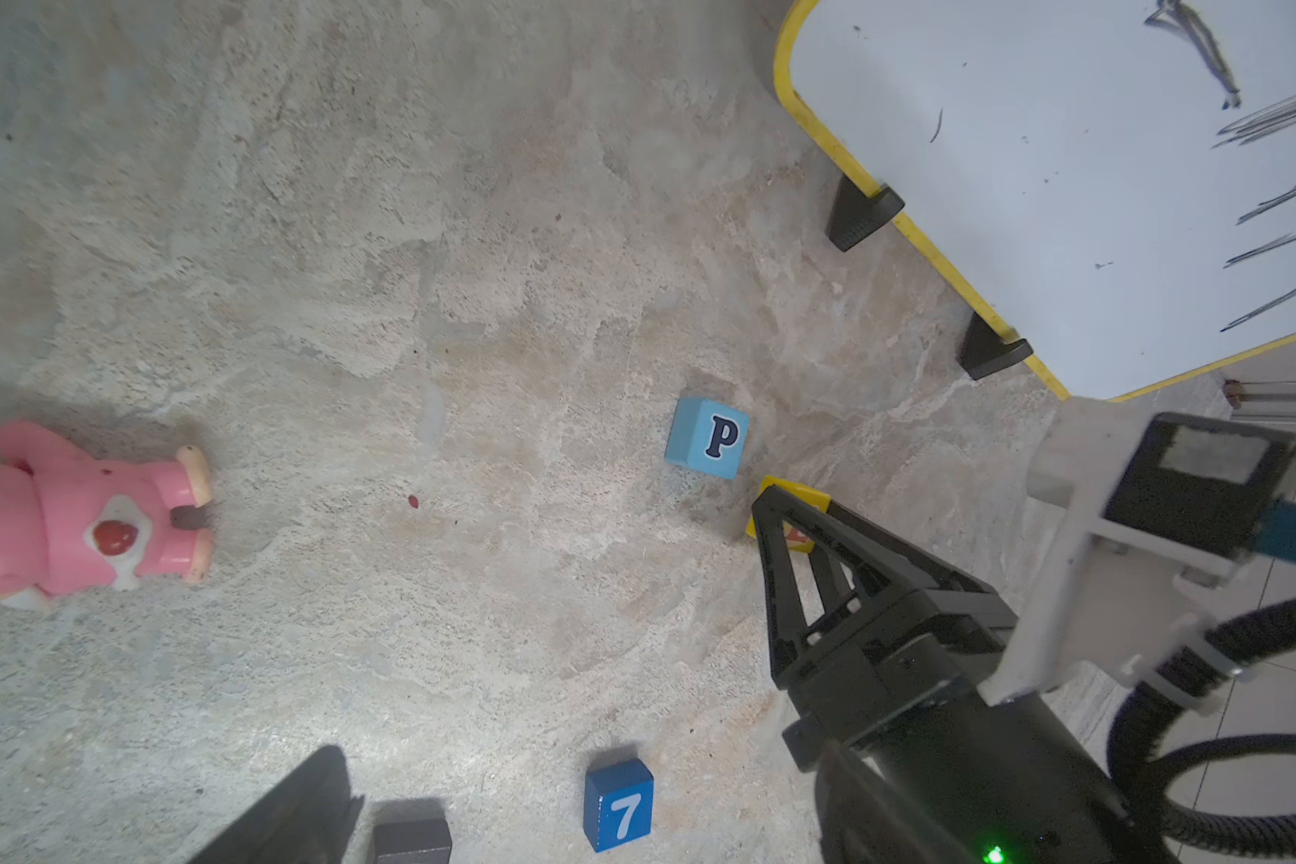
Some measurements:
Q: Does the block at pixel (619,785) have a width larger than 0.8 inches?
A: Yes
